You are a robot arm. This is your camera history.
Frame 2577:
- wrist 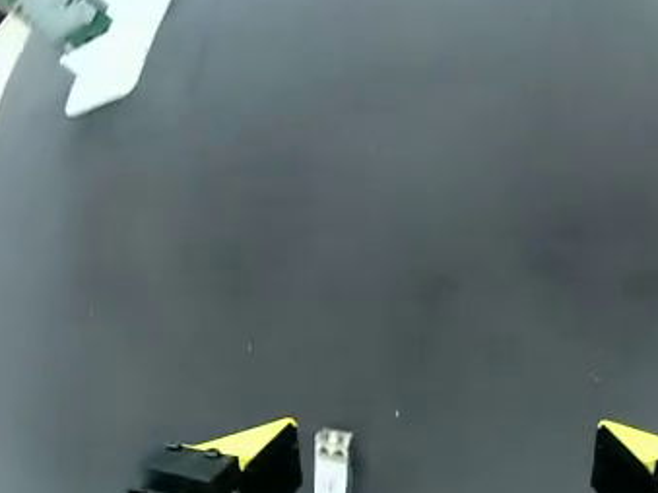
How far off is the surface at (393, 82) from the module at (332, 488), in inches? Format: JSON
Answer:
{"value_in": 7.5}
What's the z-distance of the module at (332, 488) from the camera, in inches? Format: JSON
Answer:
{"value_in": 5.9}
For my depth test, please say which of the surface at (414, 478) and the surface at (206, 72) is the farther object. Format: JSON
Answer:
{"value": "surface at (206, 72)"}
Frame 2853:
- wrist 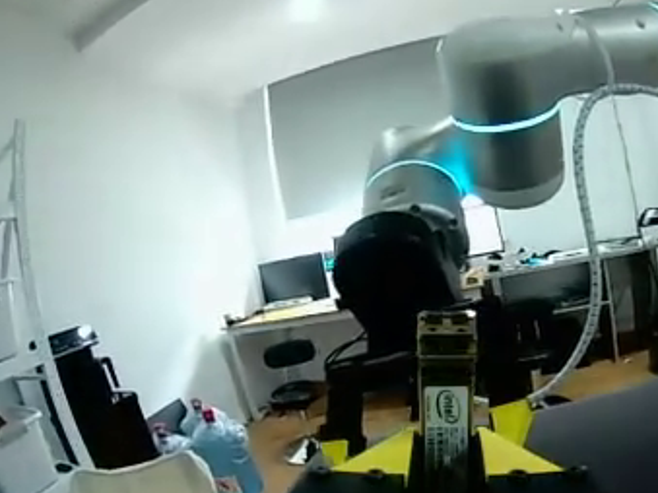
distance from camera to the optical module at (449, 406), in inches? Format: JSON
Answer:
{"value_in": 4.0}
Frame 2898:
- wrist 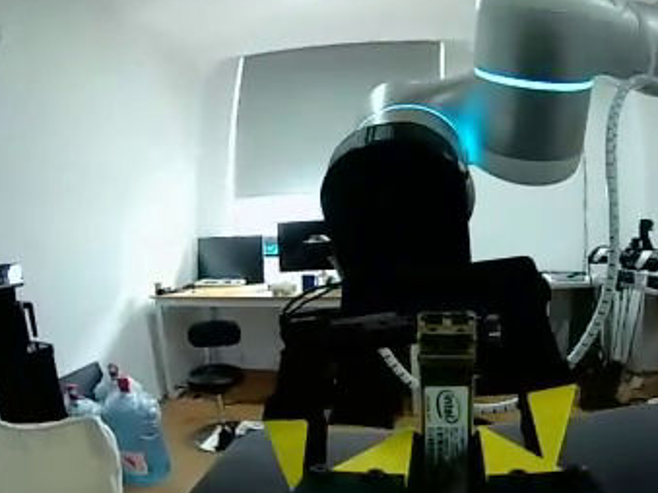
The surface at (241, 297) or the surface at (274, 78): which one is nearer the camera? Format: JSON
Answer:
{"value": "surface at (241, 297)"}
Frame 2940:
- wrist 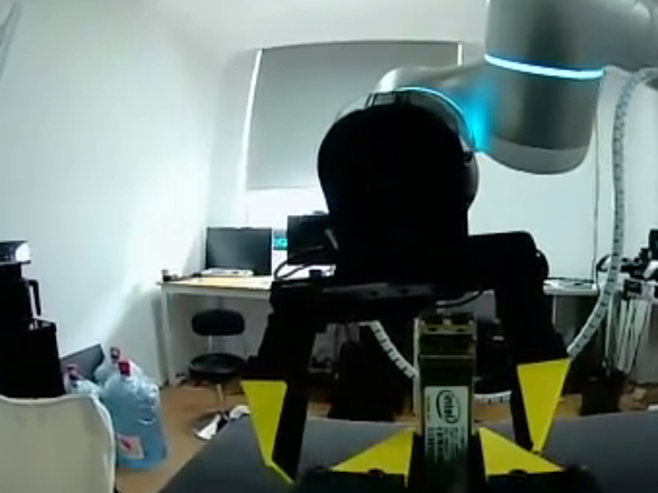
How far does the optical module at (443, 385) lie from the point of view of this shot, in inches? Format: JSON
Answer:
{"value_in": 4.0}
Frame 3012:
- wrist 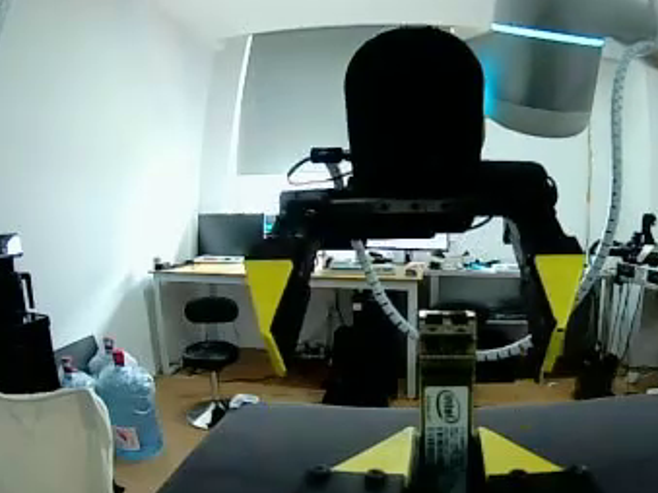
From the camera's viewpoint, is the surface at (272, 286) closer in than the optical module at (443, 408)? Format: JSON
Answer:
{"value": false}
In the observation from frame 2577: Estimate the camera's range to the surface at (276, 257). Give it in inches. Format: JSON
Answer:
{"value_in": 7.4}
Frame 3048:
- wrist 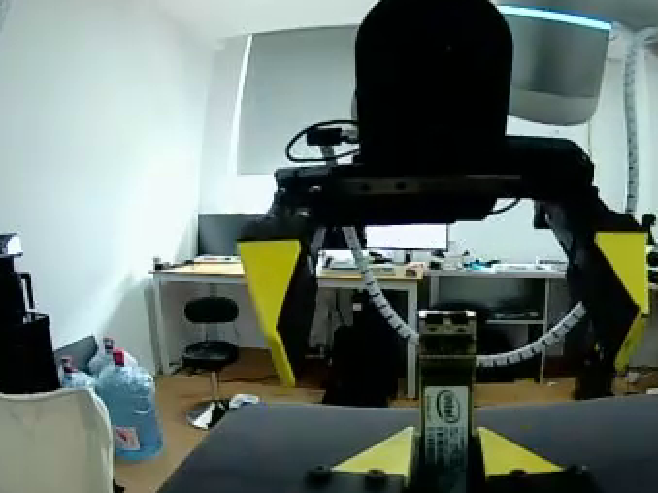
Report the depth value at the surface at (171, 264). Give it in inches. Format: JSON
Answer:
{"value_in": 111.2}
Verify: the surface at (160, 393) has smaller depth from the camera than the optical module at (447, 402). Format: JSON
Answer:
{"value": false}
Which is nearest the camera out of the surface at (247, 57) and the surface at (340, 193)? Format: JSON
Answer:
{"value": "surface at (340, 193)"}
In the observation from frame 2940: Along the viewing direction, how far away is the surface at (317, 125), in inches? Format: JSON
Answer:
{"value_in": 122.0}
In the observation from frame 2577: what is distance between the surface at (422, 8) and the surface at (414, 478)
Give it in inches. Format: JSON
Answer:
{"value_in": 9.4}
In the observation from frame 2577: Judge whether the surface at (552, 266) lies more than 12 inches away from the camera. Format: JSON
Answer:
{"value": false}
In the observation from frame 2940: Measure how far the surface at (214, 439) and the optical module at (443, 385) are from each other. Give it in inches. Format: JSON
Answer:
{"value_in": 19.6}
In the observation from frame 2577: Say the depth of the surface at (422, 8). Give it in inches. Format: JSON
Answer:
{"value_in": 7.9}
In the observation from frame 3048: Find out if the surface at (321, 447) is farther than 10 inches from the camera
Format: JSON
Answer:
{"value": true}
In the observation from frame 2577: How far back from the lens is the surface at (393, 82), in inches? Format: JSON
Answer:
{"value_in": 7.6}
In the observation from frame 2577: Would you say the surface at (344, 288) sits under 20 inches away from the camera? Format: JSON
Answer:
{"value": true}
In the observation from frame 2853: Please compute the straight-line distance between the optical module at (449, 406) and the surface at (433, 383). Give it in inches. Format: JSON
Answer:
{"value_in": 0.3}
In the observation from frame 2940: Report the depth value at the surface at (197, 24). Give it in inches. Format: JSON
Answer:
{"value_in": 106.4}
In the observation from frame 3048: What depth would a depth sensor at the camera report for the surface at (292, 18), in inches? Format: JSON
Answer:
{"value_in": 112.2}
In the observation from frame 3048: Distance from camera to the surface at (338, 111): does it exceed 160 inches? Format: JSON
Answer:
{"value": false}
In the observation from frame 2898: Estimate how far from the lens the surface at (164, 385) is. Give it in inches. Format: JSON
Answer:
{"value_in": 105.4}
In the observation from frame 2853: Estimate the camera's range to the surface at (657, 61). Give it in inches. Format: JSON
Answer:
{"value_in": 10.3}
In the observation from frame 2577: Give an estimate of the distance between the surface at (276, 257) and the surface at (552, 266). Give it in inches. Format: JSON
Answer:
{"value_in": 4.8}
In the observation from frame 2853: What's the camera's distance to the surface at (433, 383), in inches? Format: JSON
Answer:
{"value_in": 4.0}
